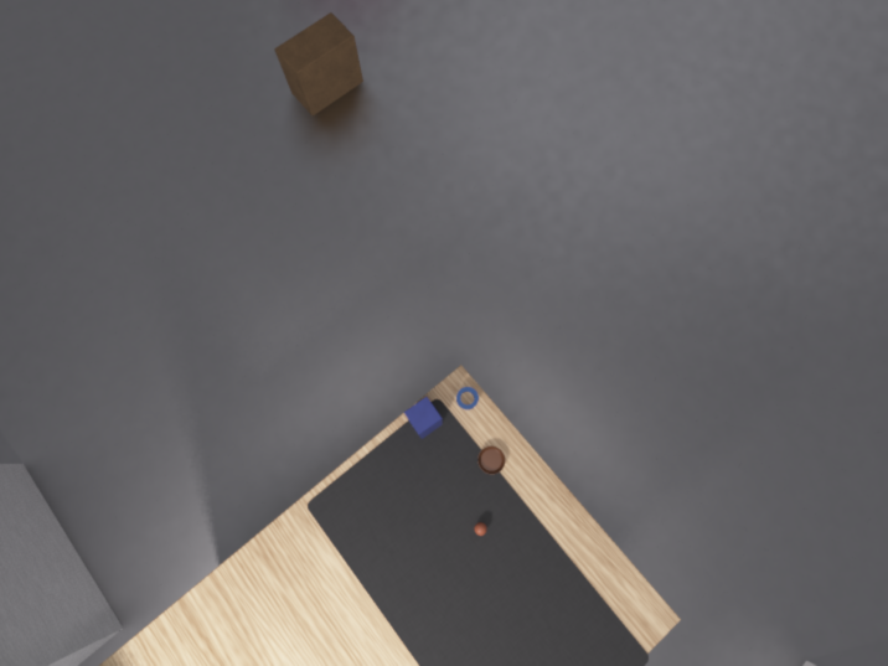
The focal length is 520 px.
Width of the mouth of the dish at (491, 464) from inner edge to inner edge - 5.9 cm
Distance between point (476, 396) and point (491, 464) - 15.4 cm
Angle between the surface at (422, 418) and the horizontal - 0 deg
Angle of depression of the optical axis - 75 deg
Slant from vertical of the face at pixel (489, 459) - 89 deg
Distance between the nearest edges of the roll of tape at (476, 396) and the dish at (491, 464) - 9.1 cm
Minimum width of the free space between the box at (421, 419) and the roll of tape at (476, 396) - 5.7 cm
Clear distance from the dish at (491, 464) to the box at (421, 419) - 10.4 cm
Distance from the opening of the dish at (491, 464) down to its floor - 0.9 cm
